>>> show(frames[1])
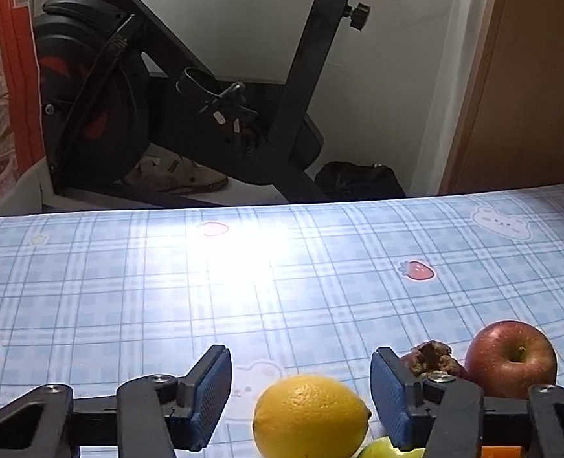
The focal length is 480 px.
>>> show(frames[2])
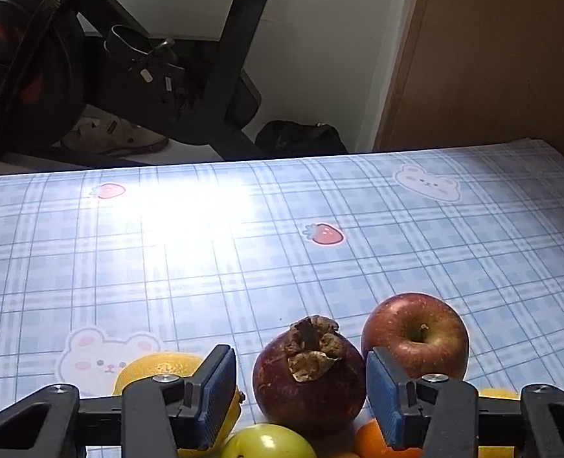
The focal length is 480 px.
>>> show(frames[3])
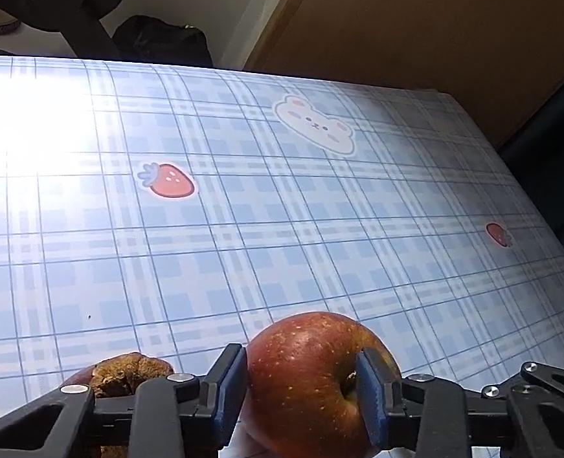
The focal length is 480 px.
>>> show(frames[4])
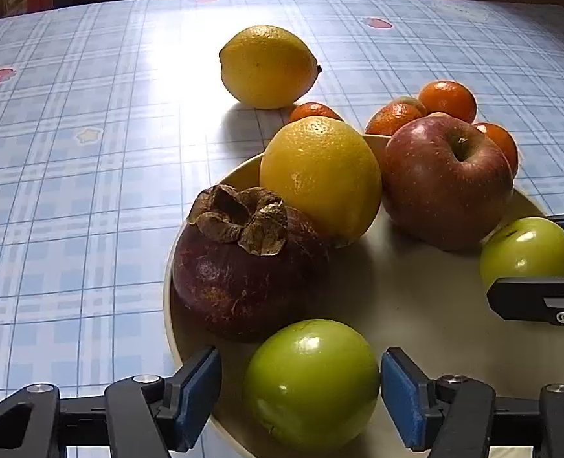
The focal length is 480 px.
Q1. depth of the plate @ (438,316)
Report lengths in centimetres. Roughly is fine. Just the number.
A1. 21

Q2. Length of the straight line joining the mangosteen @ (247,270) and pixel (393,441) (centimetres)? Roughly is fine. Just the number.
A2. 8

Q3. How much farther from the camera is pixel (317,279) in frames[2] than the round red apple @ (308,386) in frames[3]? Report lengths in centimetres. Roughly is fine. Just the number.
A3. 19

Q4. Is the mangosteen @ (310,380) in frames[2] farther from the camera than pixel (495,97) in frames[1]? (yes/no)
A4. no

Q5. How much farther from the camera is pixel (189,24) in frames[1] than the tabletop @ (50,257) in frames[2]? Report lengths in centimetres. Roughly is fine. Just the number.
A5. 87

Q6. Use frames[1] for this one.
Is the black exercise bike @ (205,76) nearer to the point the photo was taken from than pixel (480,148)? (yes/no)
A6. no

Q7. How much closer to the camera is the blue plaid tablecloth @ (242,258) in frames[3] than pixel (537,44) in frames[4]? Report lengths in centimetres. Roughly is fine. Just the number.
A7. 21

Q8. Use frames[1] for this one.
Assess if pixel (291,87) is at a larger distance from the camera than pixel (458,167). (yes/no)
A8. yes

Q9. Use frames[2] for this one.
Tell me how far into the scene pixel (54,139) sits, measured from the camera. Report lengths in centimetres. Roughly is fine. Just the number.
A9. 107

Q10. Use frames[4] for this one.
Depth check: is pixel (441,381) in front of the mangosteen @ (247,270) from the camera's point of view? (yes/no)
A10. yes

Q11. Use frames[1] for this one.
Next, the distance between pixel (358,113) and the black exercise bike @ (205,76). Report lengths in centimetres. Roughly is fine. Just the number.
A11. 53

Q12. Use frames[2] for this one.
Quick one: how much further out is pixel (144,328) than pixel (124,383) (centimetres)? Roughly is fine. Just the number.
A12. 8

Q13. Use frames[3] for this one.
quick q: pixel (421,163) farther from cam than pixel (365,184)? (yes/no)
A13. yes

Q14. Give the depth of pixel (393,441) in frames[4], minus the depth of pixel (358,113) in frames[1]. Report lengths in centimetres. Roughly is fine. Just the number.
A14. -108

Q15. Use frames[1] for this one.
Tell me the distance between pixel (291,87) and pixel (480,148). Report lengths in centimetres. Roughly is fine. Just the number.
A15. 45

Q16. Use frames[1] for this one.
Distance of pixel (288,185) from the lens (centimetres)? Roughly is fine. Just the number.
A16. 107

